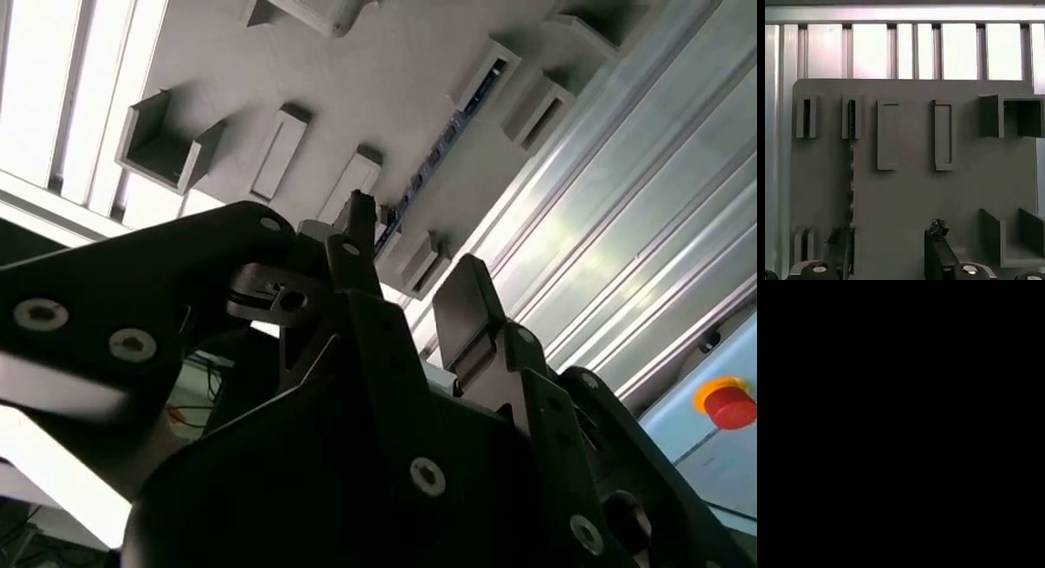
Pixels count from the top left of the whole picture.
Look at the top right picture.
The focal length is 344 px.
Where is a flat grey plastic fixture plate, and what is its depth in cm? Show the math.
Position in the image: (912, 217)
Opposite edges: (792, 186), (1035, 186)
Span in the image = 1035 - 792 = 243 px
Actual span ≈ 20.6 cm
Depth = focal length × actual span / span in the image = 344 × 20.6 / 243 = 29.2 cm
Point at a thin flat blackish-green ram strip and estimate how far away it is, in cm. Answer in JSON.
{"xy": [850, 165], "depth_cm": 28.4}
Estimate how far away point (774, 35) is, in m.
0.30
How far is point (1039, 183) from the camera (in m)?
0.29
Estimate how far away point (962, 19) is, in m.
0.30
